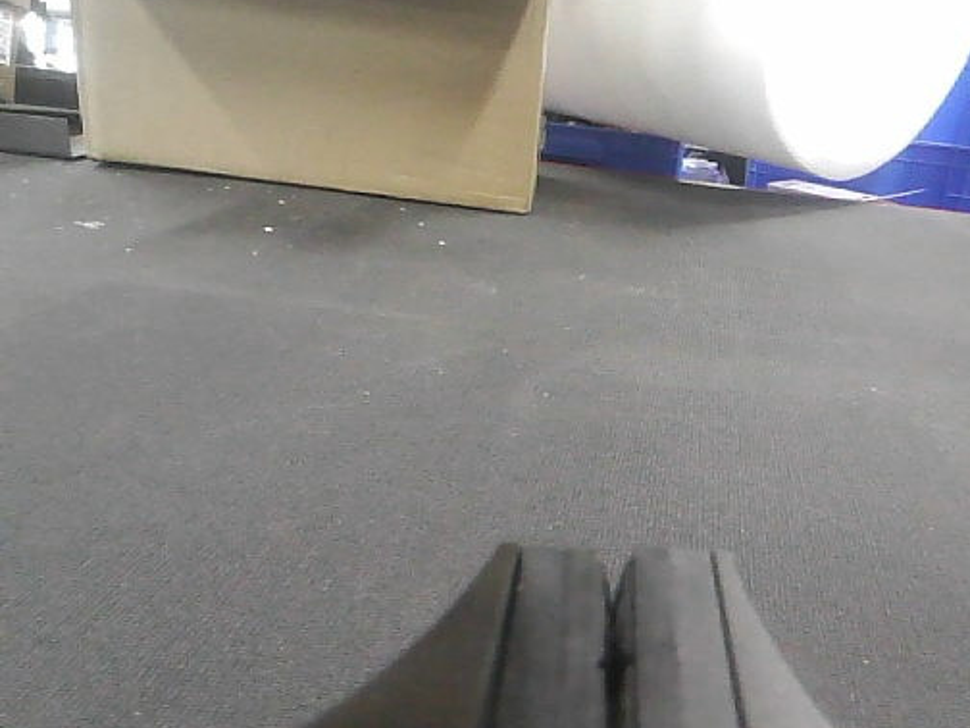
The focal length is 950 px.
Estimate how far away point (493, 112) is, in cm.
96.1
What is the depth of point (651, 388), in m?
0.57
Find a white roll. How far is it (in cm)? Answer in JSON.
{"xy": [818, 81], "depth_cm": 105.6}
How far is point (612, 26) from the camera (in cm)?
109.4
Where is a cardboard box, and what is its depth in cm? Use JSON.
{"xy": [360, 91], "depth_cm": 95.1}
